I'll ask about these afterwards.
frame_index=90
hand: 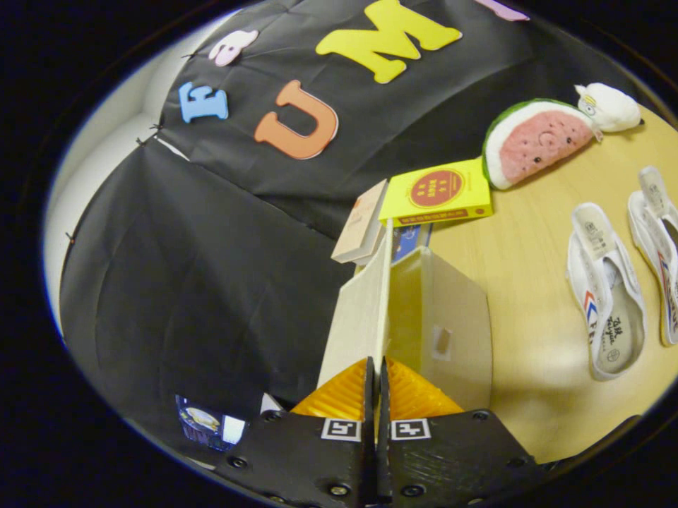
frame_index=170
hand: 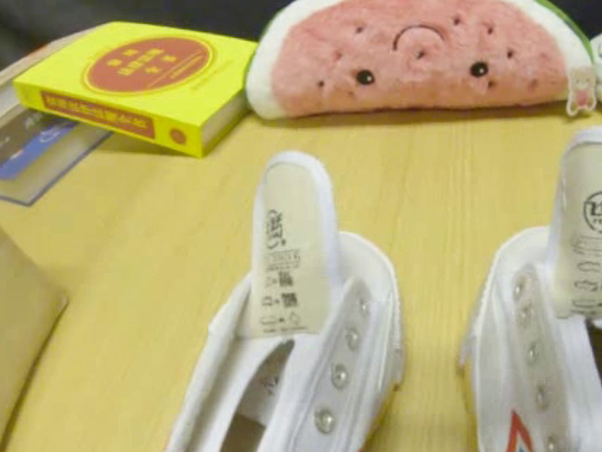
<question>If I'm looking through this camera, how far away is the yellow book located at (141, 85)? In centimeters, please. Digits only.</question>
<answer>40.9</answer>
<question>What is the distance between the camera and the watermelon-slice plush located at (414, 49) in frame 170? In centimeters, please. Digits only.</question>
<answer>31.7</answer>
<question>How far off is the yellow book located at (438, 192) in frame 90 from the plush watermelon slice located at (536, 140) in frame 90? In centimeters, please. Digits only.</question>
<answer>26.8</answer>
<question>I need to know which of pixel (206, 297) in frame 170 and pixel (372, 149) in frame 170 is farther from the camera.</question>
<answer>pixel (372, 149) in frame 170</answer>
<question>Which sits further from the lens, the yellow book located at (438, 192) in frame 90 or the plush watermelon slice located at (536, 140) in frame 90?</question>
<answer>yellow book</answer>
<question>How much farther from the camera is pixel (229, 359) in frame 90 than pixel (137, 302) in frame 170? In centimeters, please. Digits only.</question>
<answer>53.0</answer>
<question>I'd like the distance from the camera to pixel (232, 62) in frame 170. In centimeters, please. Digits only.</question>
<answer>44.3</answer>
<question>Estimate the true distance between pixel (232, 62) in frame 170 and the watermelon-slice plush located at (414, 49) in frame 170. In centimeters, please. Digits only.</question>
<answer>20.5</answer>
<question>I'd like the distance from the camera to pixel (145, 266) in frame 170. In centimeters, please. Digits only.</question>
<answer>29.7</answer>
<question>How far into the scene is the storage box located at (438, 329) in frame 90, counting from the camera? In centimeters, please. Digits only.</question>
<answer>20.1</answer>
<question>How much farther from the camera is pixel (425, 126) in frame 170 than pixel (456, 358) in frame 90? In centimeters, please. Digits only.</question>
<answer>16.2</answer>
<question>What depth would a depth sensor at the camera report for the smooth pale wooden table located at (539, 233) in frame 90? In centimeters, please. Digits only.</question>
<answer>26.8</answer>
